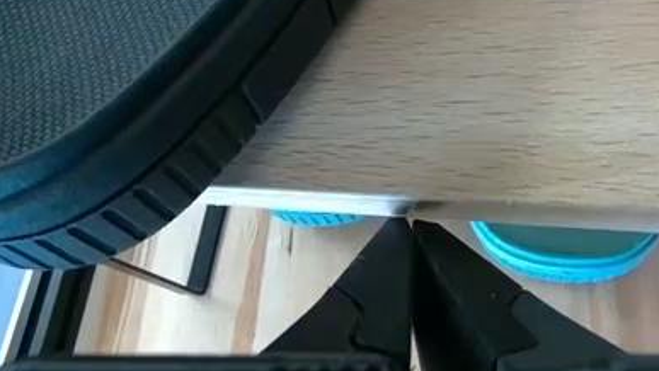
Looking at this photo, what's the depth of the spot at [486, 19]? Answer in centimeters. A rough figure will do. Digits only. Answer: 10
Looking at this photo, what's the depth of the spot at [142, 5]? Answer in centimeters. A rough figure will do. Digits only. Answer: 9
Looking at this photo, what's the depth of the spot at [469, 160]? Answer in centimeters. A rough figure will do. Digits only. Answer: 9
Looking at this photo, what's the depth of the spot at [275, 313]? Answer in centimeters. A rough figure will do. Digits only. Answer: 25
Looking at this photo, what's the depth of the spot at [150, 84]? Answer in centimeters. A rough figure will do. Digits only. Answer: 8
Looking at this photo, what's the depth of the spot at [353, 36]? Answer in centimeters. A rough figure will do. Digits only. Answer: 11
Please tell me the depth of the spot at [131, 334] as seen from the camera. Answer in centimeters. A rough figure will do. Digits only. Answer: 27
